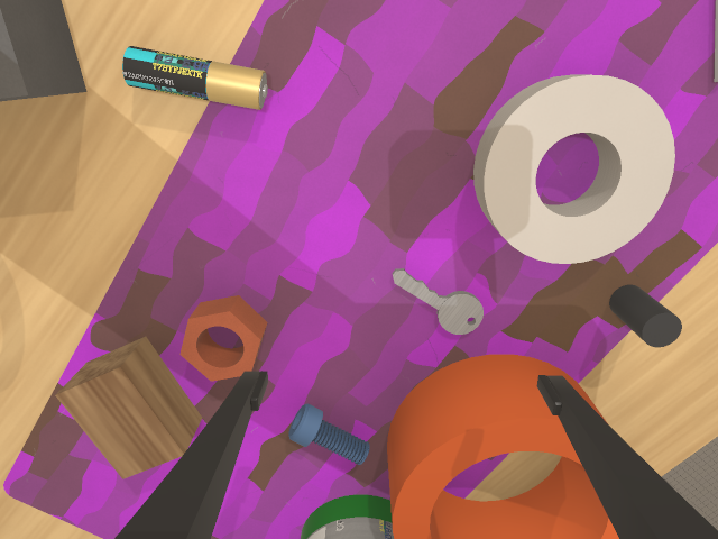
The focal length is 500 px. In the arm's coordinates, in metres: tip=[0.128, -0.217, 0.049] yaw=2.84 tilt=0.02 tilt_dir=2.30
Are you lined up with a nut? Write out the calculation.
Nut: at (215, 354)
Going straight down, the gripper lands at: (388, 276)
Offset right in the image ≈ -0.080 m
Offset up in the image ≈ -0.036 m
Image right, in the arm's axes = (cos(yaw), sin(yaw)) = (cos(2.84), sin(2.84)) = (-0.955, 0.297)
Image up, in the arm's axes = (-sin(yaw), cos(yaw)) = (-0.297, -0.955)
Move = offset right × image right + offset up × image up = -0.080 × (-0.955, 0.297) + (-0.036) × (-0.297, -0.955) = (0.087, 0.011) m
New position = tip + move = (0.128, -0.217) + (0.087, 0.011) = (0.215, -0.206) m
Length of the move = √(0.087² + 0.011²) = 0.088 m
Lined up (within 0.02 m)? 0.088 ≥ 0.02, so no
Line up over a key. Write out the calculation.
Key: at (447, 305)
Going straight down, the gripper lands at: (388, 276)
Offset right in the image ≈ 0.026 m
Offset up in the image ≈ -0.013 m
Image right, in the arm's axes = (cos(yaw), sin(yaw)) = (cos(2.84), sin(2.84)) = (-0.955, 0.297)
Image up, in the arm's axes = (-sin(yaw), cos(yaw)) = (-0.297, -0.955)
Move = offset right × image right + offset up × image up = 0.026 × (-0.955, 0.297) + (-0.013) × (-0.297, -0.955) = (-0.021, 0.020) m
New position = tip + move = (0.128, -0.217) + (-0.021, 0.020) = (0.107, -0.197) m
Length of the move = √((-0.021)² + 0.020²) = 0.029 m
Lined up to begin with (within 0.02 m)? 0.029 ≥ 0.02, so no
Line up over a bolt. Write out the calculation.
Bolt: at (327, 435)
Going straight down, the gripper lands at: (388, 276)
Offset right in the image ≈ -0.028 m
Offset up in the image ≈ -0.077 m
Image right, in the arm's axes = (cos(yaw), sin(yaw)) = (cos(2.84), sin(2.84)) = (-0.955, 0.297)
Image up, in the arm's axes = (-sin(yaw), cos(yaw)) = (-0.297, -0.955)
Move = offset right × image right + offset up × image up = -0.028 × (-0.955, 0.297) + (-0.077) × (-0.297, -0.955) = (0.050, 0.065) m
New position = tip + move = (0.128, -0.217) + (0.050, 0.065) = (0.178, -0.152) m
Length of the move = √(0.050² + 0.065²) = 0.082 m
Lined up to begin with (within 0.02 m)? 0.082 ≥ 0.02, so no
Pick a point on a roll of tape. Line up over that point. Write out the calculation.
Roll of tape: at (476, 429)
Going straight down, the gripper lands at: (388, 276)
Offset right in the image ≈ 0.033 m
Offset up in the image ≈ -0.045 m
Image right, in the arm's axes = (cos(yaw), sin(yaw)) = (cos(2.84), sin(2.84)) = (-0.955, 0.297)
Image up, in the arm's axes = (-sin(yaw), cos(yaw)) = (-0.297, -0.955)
Move = offset right × image right + offset up × image up = 0.033 × (-0.955, 0.297) + (-0.045) × (-0.297, -0.955) = (-0.018, 0.053) m
New position = tip + move = (0.128, -0.217) + (-0.018, 0.053) = (0.110, -0.164) m
Length of the move = √((-0.018)² + 0.053²) = 0.056 m
Lined up to begin with (within 0.02 m)? 0.056 ≥ 0.02, so no
